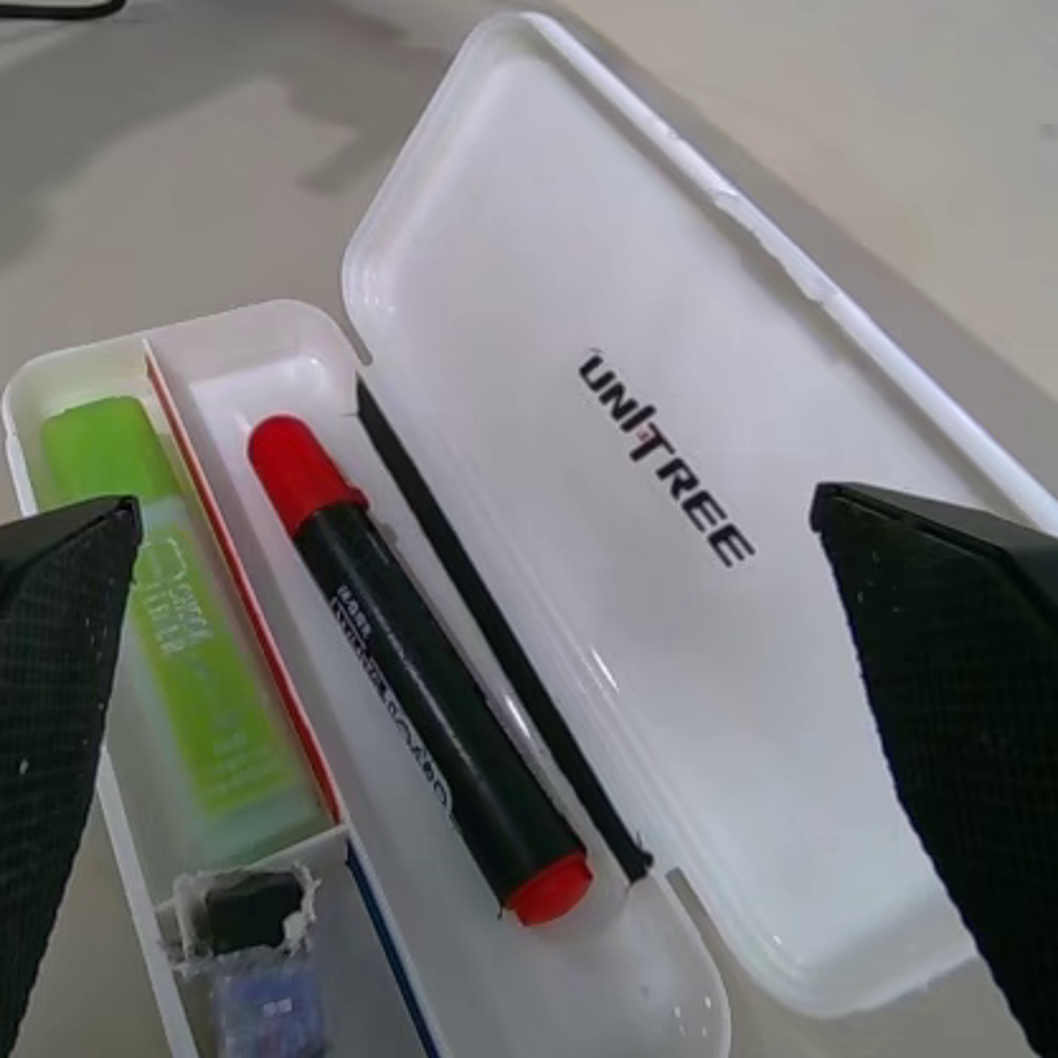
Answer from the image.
- Estimate, in the real 3D scene, the distance from the lime-green highlighter to the red marker. Round it.
- Estimated: 0.05 m.
- What's your best estimate of how long the red marker is? Round it.
- around 0.13 m
- What depth does the camera see the red marker at? Round it.
- Roughly 0.20 m.
